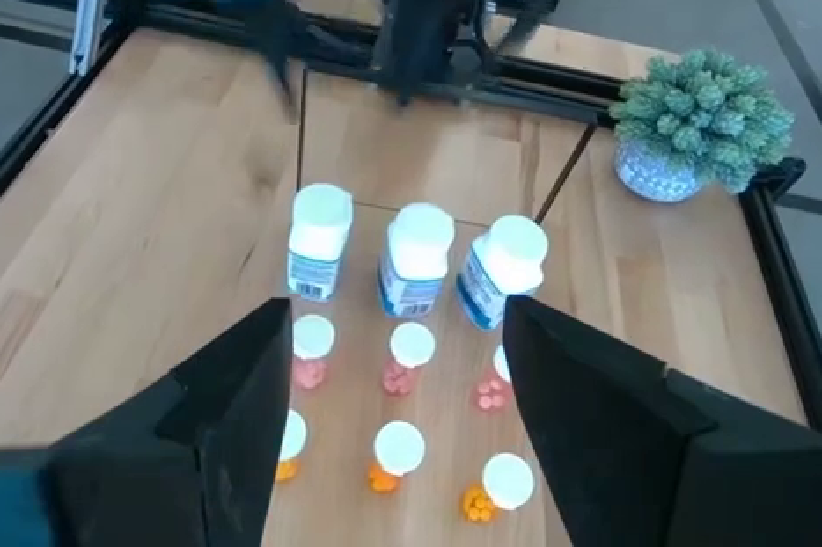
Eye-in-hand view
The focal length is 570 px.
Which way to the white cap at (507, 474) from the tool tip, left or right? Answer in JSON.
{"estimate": "right"}

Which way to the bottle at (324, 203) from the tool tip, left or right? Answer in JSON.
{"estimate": "left"}

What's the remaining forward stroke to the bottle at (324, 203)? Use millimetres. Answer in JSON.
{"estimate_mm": 269}

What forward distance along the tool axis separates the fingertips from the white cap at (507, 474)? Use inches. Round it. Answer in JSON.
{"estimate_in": 6}

